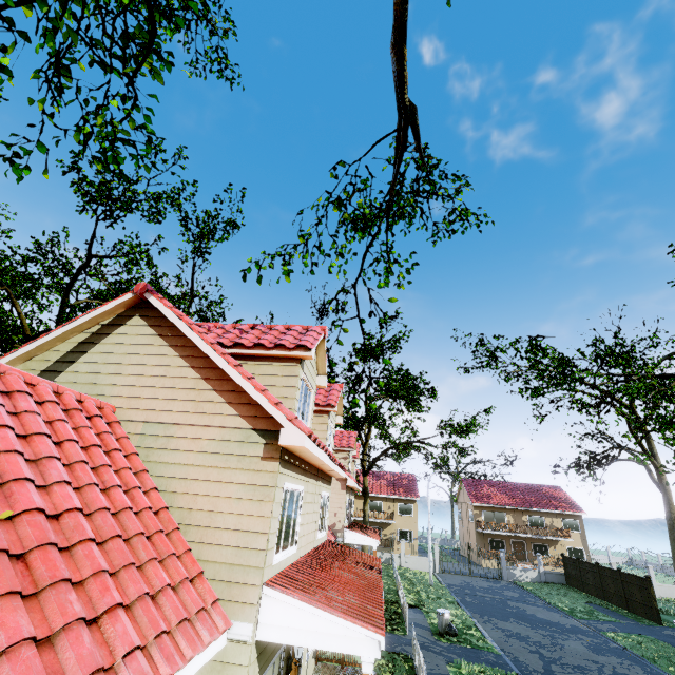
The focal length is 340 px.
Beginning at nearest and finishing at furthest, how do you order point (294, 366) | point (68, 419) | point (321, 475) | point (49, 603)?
point (49, 603), point (68, 419), point (294, 366), point (321, 475)

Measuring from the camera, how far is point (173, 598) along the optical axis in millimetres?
4559

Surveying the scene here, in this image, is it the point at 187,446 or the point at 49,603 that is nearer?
the point at 49,603

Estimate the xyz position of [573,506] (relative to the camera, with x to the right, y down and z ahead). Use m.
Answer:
(29.99, 21.54, 42.94)

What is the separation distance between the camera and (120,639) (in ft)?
11.5

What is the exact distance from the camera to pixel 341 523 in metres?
19.1

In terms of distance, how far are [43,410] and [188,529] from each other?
309 cm

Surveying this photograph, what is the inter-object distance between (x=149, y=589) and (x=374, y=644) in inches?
134

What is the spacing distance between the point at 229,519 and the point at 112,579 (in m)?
2.15

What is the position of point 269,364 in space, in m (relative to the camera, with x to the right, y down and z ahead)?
(-1.58, 0.62, 7.82)

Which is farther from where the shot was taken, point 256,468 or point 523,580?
point 523,580

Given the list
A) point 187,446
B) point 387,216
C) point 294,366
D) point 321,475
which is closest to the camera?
point 187,446

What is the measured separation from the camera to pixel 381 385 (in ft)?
34.7

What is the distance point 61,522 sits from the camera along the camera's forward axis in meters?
4.02

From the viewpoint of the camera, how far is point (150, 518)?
214 inches

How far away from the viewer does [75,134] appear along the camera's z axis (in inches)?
308

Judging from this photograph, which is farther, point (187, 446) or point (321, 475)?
point (321, 475)

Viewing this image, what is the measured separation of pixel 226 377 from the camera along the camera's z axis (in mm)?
7273

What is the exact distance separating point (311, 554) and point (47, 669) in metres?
7.15

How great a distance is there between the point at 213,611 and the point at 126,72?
9.93 meters

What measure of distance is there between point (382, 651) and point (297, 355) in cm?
1384

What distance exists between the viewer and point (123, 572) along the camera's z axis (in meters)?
4.21

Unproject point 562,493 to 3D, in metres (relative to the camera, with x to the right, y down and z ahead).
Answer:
(30.84, 21.30, 46.22)
